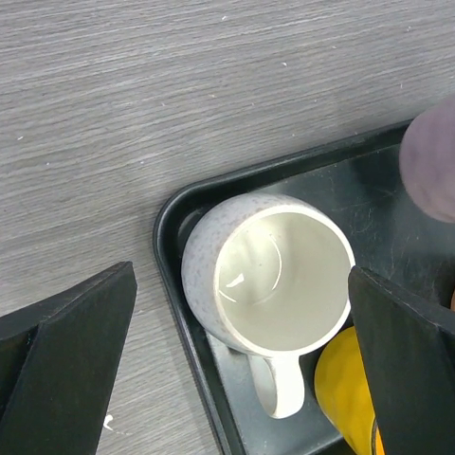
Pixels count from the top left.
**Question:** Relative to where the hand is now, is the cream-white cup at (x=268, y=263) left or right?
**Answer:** right

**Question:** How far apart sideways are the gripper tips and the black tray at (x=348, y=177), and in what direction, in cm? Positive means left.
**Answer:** -8.1

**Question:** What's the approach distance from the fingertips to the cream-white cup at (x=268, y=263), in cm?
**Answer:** 6.9

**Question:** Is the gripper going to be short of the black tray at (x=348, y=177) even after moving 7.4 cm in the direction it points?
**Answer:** yes

